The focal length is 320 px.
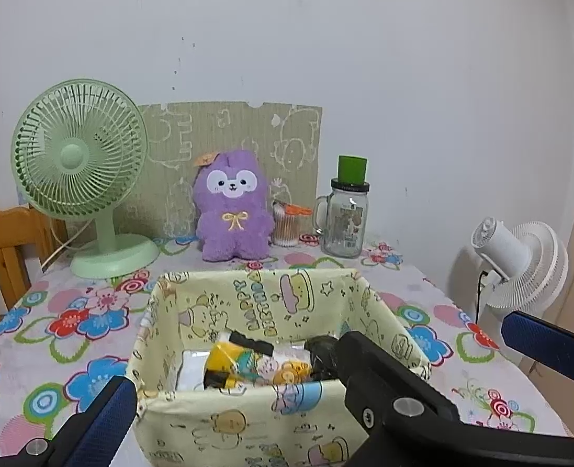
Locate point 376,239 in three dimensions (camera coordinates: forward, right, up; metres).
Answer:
(0.714, 0.203, -0.010)

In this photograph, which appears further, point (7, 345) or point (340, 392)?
point (7, 345)

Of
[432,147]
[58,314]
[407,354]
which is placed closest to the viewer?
[407,354]

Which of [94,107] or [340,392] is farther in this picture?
[94,107]

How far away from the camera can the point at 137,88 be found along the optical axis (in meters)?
0.551

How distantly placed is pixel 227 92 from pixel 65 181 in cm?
35.8

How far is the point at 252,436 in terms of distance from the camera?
16.5 cm

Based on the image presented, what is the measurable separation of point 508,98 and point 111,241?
1073 millimetres

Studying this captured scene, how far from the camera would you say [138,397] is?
0.468 ft

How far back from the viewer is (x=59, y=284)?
1.431 feet

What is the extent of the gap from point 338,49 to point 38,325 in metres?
0.738

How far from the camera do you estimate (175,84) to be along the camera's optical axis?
0.568m

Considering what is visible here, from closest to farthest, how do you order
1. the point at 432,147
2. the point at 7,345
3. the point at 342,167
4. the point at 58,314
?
the point at 7,345, the point at 58,314, the point at 342,167, the point at 432,147

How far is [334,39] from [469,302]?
0.850m

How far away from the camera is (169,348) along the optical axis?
25.2 centimetres

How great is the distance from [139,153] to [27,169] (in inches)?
6.92

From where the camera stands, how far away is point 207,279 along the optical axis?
286 mm

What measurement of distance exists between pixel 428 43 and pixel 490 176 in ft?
1.326

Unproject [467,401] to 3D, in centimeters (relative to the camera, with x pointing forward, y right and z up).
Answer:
(26.1, 19.2, -16.3)

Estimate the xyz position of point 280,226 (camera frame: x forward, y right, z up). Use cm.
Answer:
(62.3, -1.3, 1.3)

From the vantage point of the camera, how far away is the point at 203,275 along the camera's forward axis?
287 millimetres

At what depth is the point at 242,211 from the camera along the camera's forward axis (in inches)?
21.73

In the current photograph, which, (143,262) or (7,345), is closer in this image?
(7,345)
